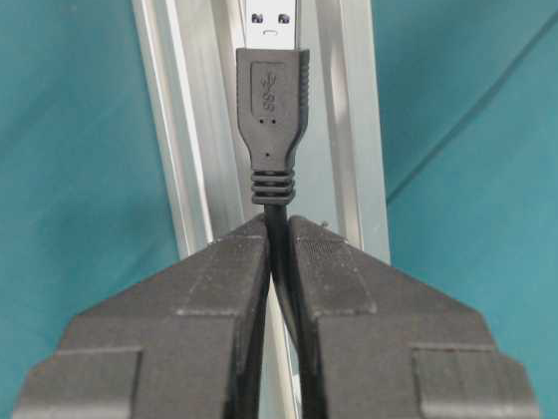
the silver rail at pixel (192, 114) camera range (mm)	170
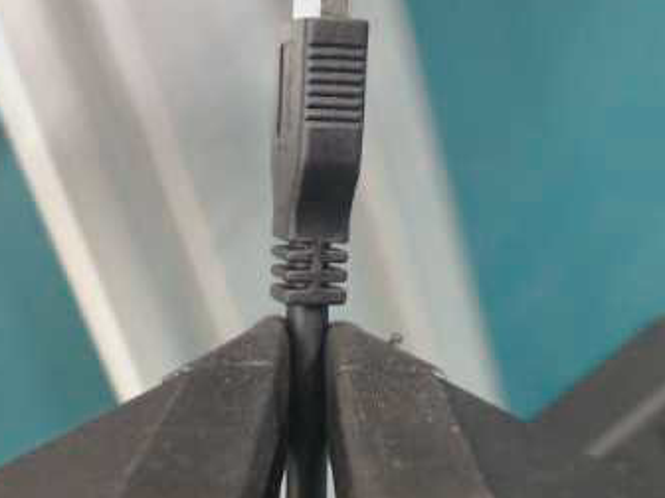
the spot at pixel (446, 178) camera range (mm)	240
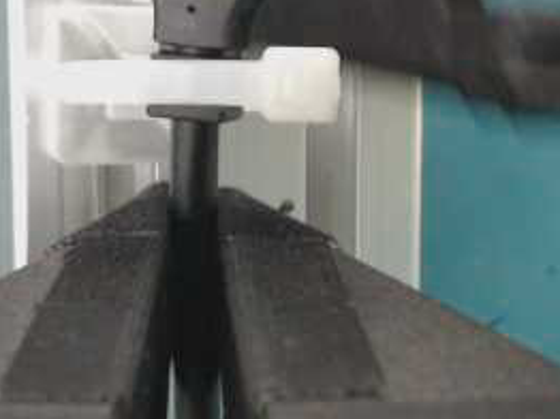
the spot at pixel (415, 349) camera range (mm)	99
